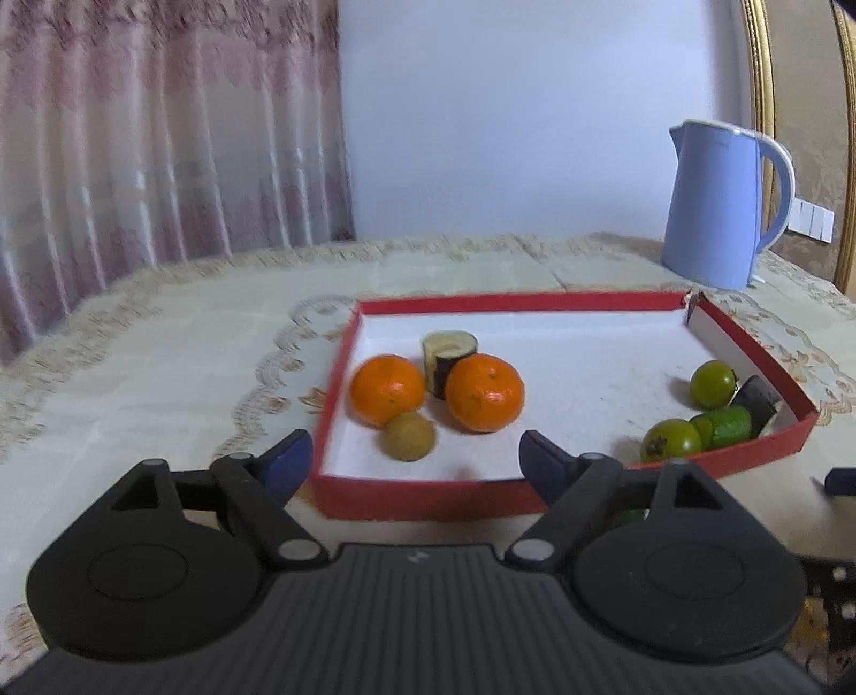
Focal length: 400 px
Q: To slide the blue kettle until it touches the small yellow-brown round fruit near (408, 438), which way, left or right, must the blue kettle be pushed as seen in the image?
A: Left.
Q: If one sentence says the blue kettle is not left of centre and another says the blue kettle is not right of centre, which sentence is correct, the first or the second?
A: The first.
Q: Would the claim 'the dark green oval fruit near (673, 438) sits to the left of the small yellow-brown round fruit near (408, 438) from the camera's view' be accurate?
A: No.
Q: If the blue kettle were picked up and set down right beside the dark green oval fruit near (673, 438), would it have moved mostly toward the camera or away from the camera?
A: Toward the camera.
Q: To stretch a string straight from the camera to one object, which needs the shorter string, the small yellow-brown round fruit near (408, 438) or the blue kettle?
A: The small yellow-brown round fruit.
